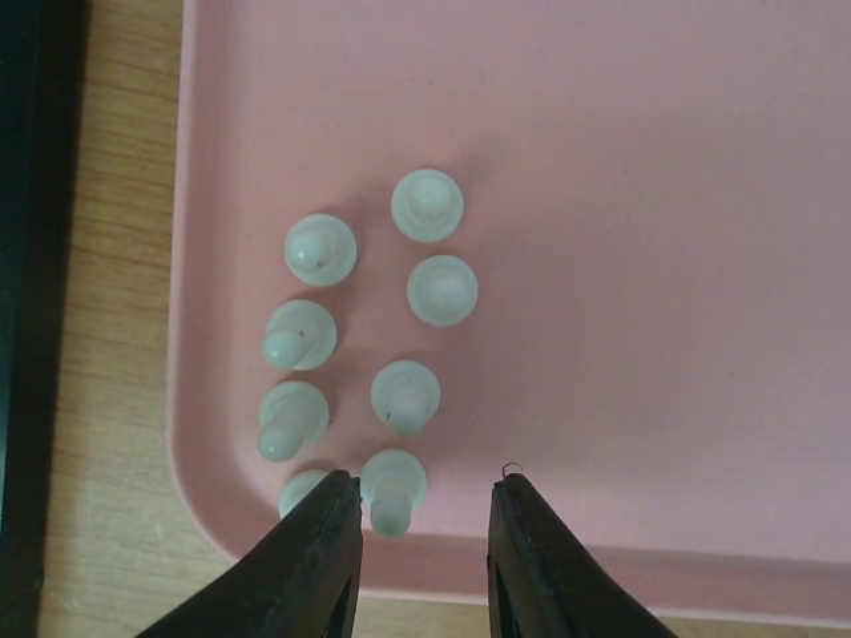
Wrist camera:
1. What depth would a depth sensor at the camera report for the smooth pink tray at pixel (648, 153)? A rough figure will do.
5 inches
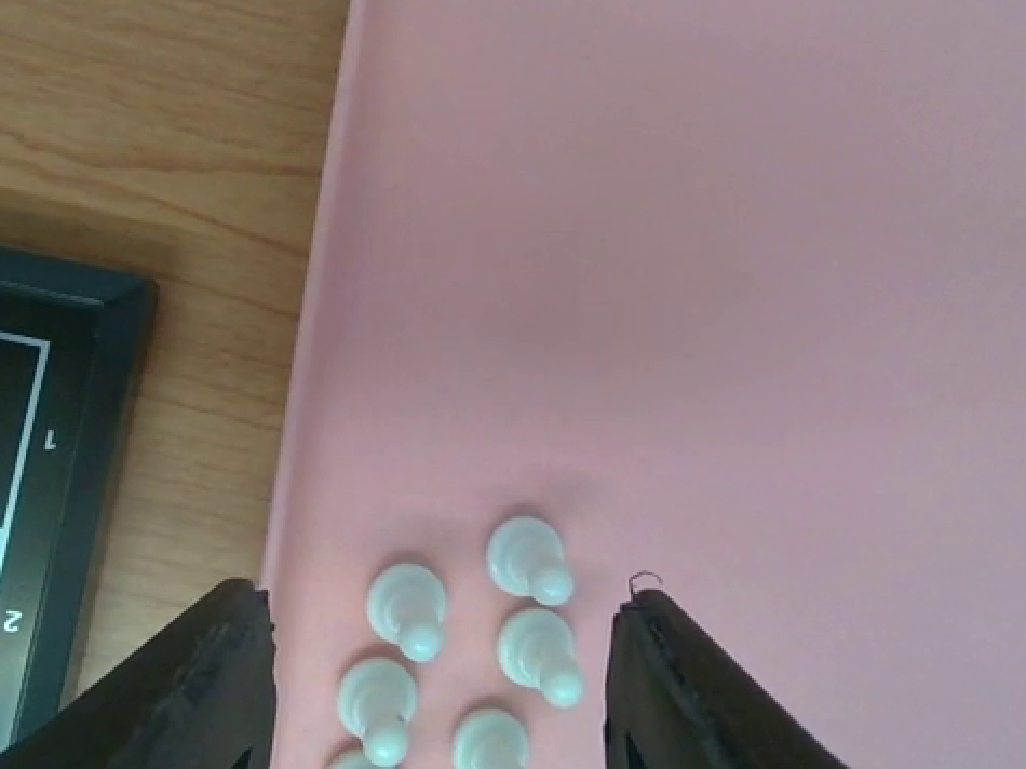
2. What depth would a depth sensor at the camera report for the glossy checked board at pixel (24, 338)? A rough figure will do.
6 inches
